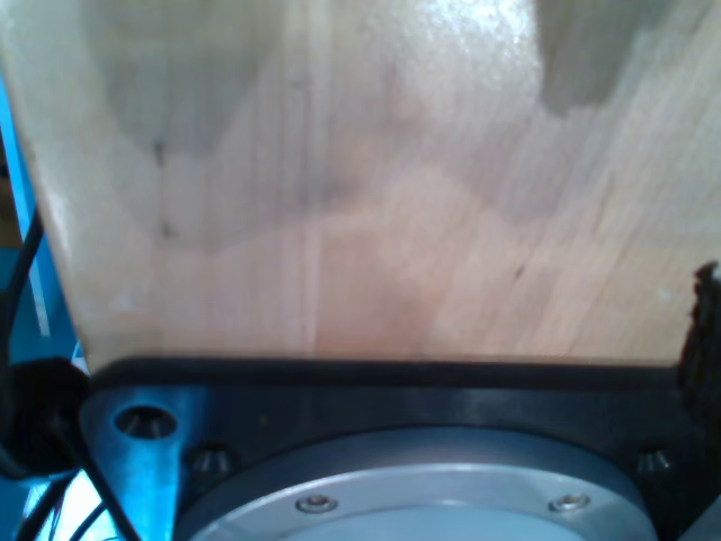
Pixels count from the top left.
Say which is nearer to the lens: the surface at <166, 349> or the surface at <36, 104>.
(A) the surface at <36, 104> (B) the surface at <166, 349>
=> A
Distance from camera: which is greater, the surface at <344, 160> or the surface at <217, 324>?
(A) the surface at <217, 324> (B) the surface at <344, 160>
=> A
Estimate the real-world distance between the surface at <198, 293> and the surface at <217, 324>.
=> 0.8 cm.
Give the depth of the surface at <656, 201> relative to the camera.
(A) 11.2 cm (B) 6.3 cm (C) 3.6 cm (D) 19.7 cm
=> A
please estimate depth for the surface at <198, 293>
(A) 12.0 cm (B) 23.9 cm
=> A
